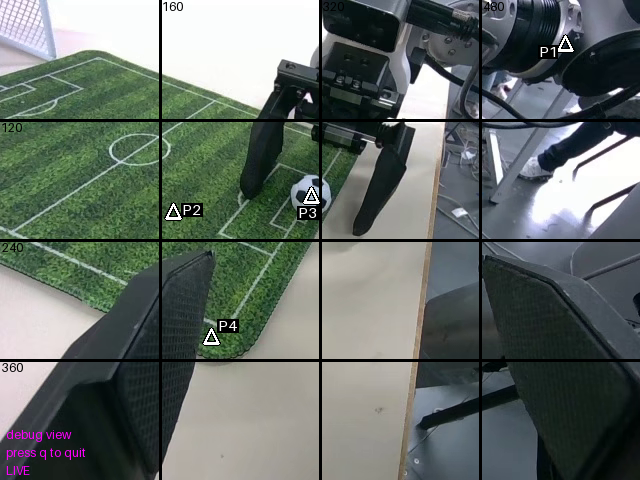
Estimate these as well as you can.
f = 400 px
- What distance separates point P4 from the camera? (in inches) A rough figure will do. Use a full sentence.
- The camera depth at point P4 is 6 inches.
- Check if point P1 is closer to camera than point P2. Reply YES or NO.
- NO.
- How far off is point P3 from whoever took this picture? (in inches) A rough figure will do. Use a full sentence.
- The distance from the camera to point P3 is 8 inches.
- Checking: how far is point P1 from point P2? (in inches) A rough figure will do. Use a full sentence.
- The segment joining point P1 and point P2 has a length of 12 inches.
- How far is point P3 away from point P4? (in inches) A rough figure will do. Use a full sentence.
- In the real scene, point P3 and point P4 are separated by 4 inches, point to point.
